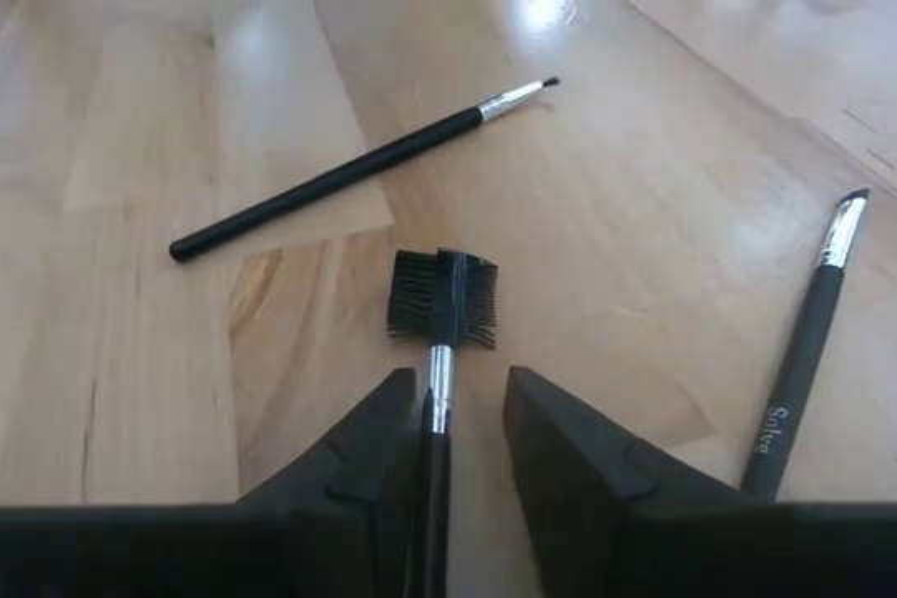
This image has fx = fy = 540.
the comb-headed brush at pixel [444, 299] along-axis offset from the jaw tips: 2.0 centimetres
